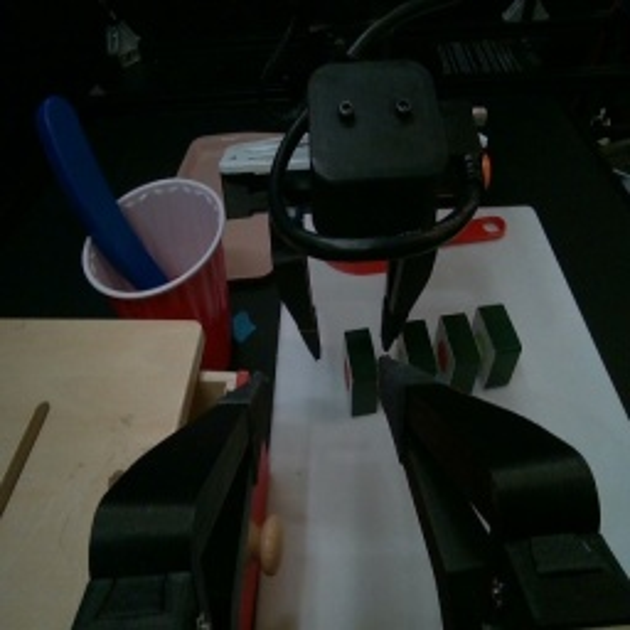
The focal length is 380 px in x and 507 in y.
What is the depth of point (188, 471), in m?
0.081
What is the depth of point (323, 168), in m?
0.157
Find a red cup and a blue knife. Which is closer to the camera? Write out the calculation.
Red cup: pixel (153, 247), depth ≈ 30.5 cm
Blue knife: pixel (75, 161), depth ≈ 24.3 cm
Depths: 24.3 < 30.5
Closer: blue knife
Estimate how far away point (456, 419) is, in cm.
9.3
